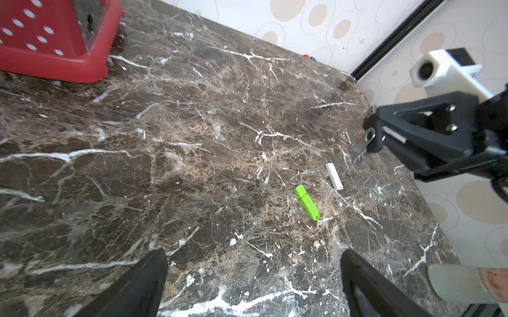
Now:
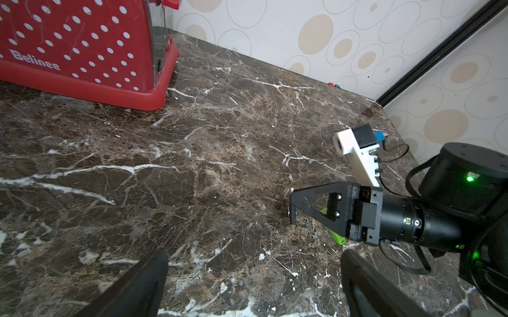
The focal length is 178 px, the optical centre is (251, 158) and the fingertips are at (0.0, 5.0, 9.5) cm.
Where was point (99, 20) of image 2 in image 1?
out of view
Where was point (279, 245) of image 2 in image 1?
[252, 228]
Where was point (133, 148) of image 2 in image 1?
[67, 130]
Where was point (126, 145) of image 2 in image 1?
[55, 127]
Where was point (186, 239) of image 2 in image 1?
[143, 233]
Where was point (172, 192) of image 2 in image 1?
[123, 181]
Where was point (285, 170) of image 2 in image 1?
[258, 148]
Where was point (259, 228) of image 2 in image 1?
[229, 212]
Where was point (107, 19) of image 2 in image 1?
out of view
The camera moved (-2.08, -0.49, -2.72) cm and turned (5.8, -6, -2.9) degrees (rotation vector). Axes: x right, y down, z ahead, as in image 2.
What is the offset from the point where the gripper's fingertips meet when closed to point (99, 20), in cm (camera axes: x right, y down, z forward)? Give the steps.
Same point in image 1: out of view, so can't triangulate
Estimated depth ≈ 19.0 cm
Right of the camera ≈ -16.3 cm
Down from the camera ≈ -13.9 cm
From the fingertips = (right, down, depth) - fingertips = (-16.3, -13.9, 19.0) - (0.0, 5.0, 9.5) = (-16.3, -18.9, 9.5) cm
Is that point where the fingertips would close? no
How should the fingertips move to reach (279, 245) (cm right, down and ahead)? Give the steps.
Same point in image 1: (252, 228)
Lens distortion: small
With the camera's turn undone = (252, 228) rotated by (-5.8, 6, 2.9) degrees = (267, 251)
Parallax in x = 267 - 279 = -12 px
Pixels from centre = 267 - 251 = 16 px
Depth = (focal length × move right - pixels from centre × move ahead) / parallax = (178 × (-2.08) - 16 × (-2.72)) / (-12) = (-370.24 - (-43.52)) / (-12) = -326.72 / (-12) = 27.2 cm
Right of the camera ≈ 4.2 cm
Down from the camera ≈ 12.6 cm
From the fingertips = (right, down, depth) - fingertips = (4.2, 12.6, 27.2) - (0.0, 5.0, 9.5) = (4.2, 7.6, 17.7) cm
Is that point where the fingertips would close? no
